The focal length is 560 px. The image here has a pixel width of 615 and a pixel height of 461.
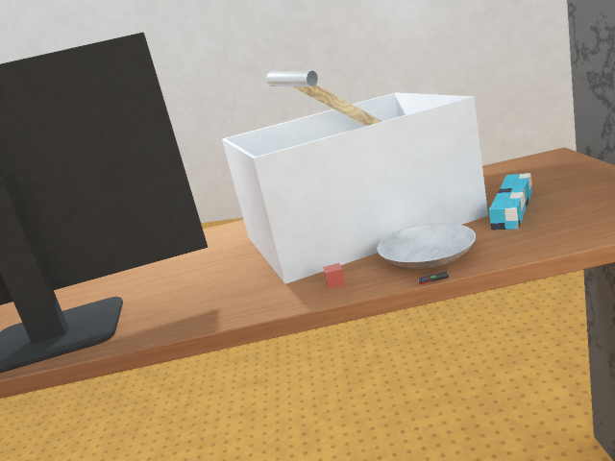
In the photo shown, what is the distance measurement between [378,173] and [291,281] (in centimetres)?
23.4

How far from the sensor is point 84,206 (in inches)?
35.13

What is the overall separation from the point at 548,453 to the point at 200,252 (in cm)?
117.5

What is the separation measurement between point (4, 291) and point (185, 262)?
0.346 meters

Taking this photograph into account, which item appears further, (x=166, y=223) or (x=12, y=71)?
(x=166, y=223)

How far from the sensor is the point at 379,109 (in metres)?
1.226

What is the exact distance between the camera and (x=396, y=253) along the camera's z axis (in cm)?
93.7

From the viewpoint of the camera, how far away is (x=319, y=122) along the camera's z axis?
1193 millimetres

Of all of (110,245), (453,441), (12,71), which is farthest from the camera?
(453,441)

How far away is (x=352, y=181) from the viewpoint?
0.930 meters

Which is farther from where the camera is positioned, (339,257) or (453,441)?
(453,441)

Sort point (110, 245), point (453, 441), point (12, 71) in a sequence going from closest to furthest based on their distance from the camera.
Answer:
point (12, 71) < point (110, 245) < point (453, 441)

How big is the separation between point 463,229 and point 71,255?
0.645 meters

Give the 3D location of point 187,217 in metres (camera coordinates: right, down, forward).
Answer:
(-0.200, -0.022, 0.932)

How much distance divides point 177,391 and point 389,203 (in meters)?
1.705

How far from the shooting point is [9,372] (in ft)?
2.807

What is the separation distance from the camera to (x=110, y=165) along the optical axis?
2.898 feet

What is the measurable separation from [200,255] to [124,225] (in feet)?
0.901

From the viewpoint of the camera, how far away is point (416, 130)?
3.091ft

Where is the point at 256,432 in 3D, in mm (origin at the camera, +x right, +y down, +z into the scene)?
(-183, 718, 1979)

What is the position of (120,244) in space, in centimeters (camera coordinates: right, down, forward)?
(-30.9, 2.3, 92.1)

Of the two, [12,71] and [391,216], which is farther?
[391,216]

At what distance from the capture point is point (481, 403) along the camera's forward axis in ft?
6.117
